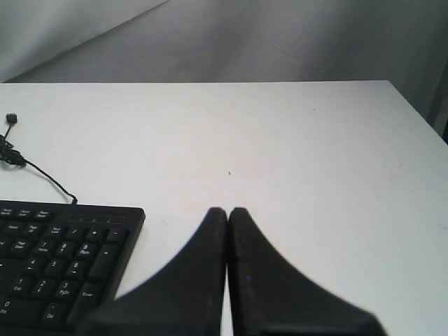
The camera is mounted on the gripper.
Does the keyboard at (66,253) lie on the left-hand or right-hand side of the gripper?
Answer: left
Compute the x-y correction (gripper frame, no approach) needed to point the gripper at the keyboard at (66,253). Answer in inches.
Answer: left 5.5, down 4.6
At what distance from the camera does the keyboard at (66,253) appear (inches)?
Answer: 12.1
